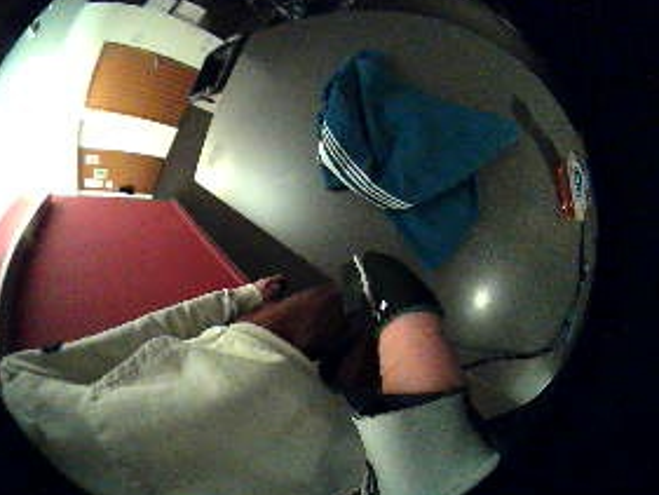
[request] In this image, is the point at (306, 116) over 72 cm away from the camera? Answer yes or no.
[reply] No
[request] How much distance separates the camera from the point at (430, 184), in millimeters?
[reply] I'd estimate 237 mm.
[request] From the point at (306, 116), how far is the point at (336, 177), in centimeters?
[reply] Best guess: 17 cm.
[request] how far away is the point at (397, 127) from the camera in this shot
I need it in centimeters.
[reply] Somewhere near 24 cm.
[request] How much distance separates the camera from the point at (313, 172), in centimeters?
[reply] Maybe 34 cm.
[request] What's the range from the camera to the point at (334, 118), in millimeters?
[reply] Roughly 251 mm from the viewpoint.
